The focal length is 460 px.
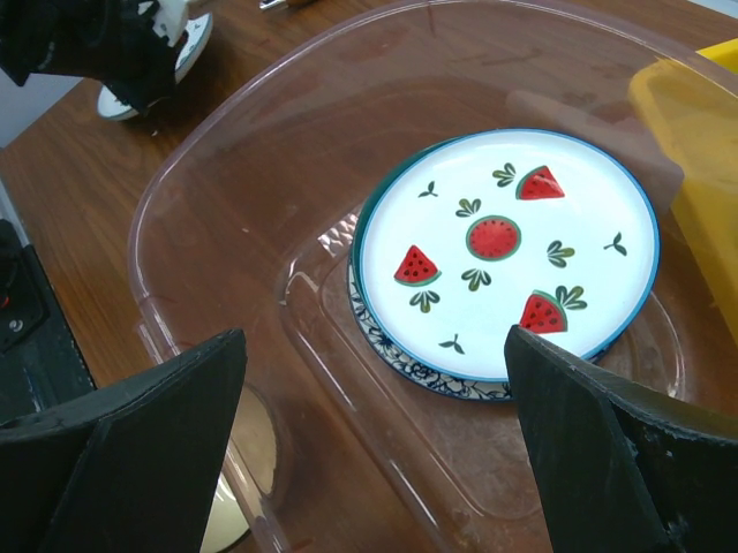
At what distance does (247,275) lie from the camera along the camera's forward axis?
17.11 inches

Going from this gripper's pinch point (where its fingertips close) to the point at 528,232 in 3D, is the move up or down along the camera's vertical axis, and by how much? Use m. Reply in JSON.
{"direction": "up", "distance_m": 0.055}

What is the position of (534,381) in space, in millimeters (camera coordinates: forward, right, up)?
(122, 42, -26)

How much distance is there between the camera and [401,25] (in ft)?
1.057

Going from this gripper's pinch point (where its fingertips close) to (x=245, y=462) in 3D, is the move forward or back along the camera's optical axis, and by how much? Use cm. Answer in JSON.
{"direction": "forward", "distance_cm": 8.8}

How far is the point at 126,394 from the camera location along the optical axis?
89 mm

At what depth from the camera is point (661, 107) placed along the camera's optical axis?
0.877ft

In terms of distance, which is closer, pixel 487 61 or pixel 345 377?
pixel 487 61

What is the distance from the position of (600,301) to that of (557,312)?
0.027 m

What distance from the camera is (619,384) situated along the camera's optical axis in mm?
94

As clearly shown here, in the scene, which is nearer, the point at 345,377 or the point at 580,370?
the point at 580,370

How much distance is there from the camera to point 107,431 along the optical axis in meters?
0.074

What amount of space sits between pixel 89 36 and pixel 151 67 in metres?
0.074

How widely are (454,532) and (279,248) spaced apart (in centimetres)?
30.1

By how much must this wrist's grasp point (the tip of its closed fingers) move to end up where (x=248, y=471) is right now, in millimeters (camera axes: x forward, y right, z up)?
(83, -65, -79)

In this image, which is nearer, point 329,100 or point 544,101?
point 544,101

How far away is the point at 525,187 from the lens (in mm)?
344

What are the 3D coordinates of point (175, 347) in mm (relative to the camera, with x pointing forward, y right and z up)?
(270, -121, -38)

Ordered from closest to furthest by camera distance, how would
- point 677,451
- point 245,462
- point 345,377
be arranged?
point 677,451 < point 245,462 < point 345,377

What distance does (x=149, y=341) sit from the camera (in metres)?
0.289

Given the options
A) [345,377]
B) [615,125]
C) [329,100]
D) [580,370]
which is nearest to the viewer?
[580,370]

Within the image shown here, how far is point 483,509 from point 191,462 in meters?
0.283

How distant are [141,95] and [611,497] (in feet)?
1.700

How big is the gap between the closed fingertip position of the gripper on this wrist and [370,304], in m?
0.184

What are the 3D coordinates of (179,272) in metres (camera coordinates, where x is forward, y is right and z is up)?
(0.327, -0.144, 0.008)

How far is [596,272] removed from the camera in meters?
0.297
